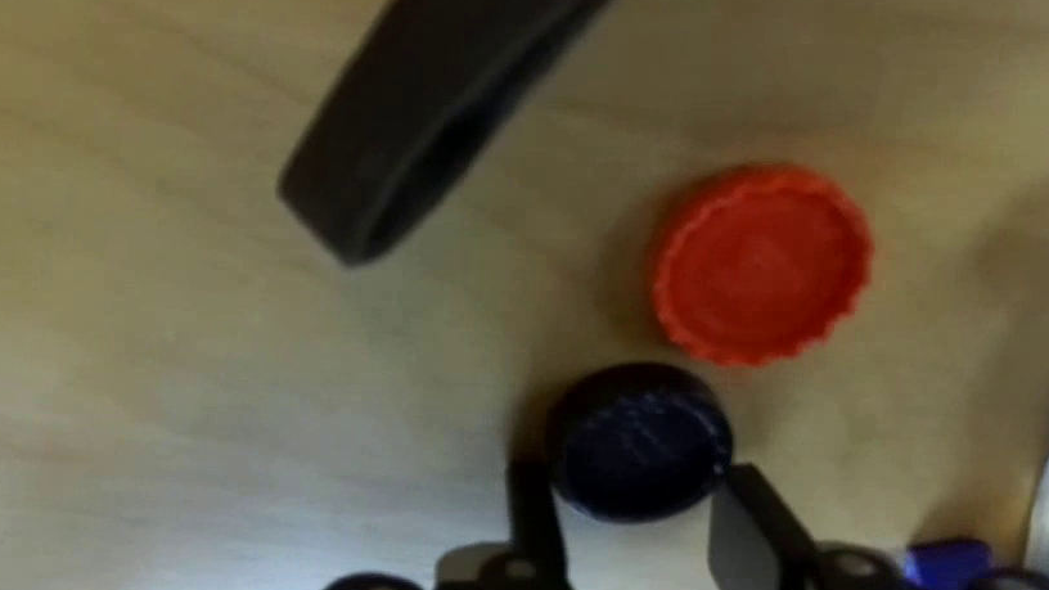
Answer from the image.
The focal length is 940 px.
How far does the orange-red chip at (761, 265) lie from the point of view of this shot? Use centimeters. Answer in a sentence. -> The distance between the lens and the orange-red chip at (761, 265) is 13.9 cm.
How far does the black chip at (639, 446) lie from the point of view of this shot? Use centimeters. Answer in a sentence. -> The distance between the lens and the black chip at (639, 446) is 15.7 cm.
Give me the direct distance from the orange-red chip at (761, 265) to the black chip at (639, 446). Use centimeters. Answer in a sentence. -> The vector from the orange-red chip at (761, 265) to the black chip at (639, 446) has a length of 3.6 cm.
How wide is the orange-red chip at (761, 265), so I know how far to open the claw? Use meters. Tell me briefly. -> In reality, the orange-red chip at (761, 265) is 0.033 m wide.
